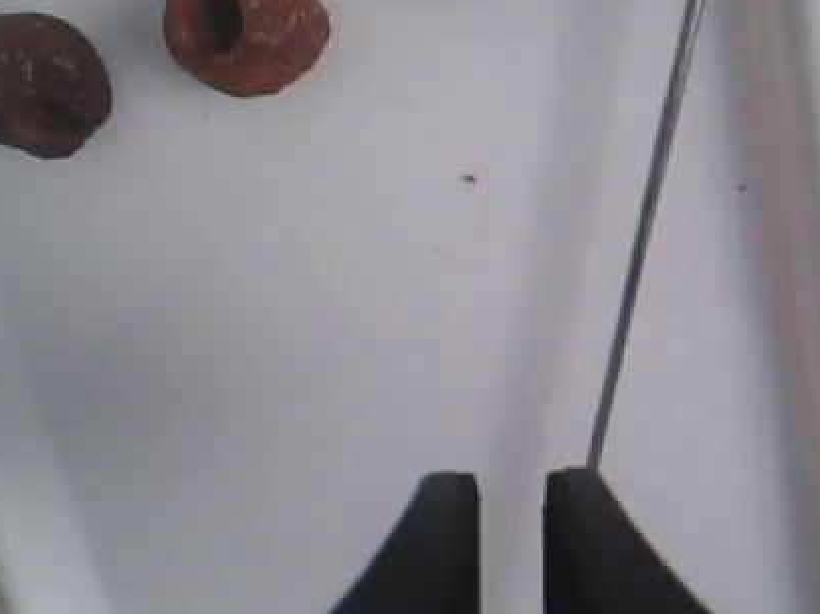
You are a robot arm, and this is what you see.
Q1. To centre the white tray seen at (207,336) by trimming the frame, which side should I trim, right or left?
A1. right

Q2. Which vertical line of a 3x3 composition grid lies farther from the white tray seen at (207,336): left or right?
A2. right

